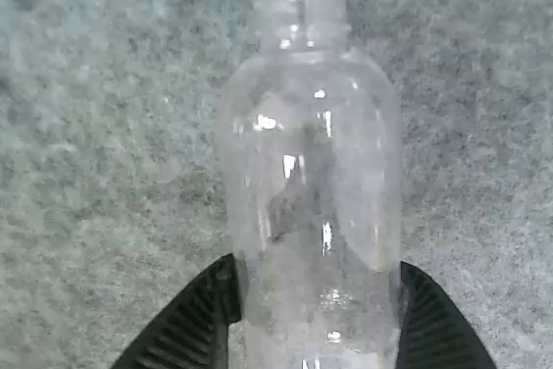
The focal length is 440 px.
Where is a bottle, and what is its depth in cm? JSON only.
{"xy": [310, 149], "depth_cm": 11.5}
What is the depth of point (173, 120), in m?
0.122
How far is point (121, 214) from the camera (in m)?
0.129
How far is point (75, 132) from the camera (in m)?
0.121
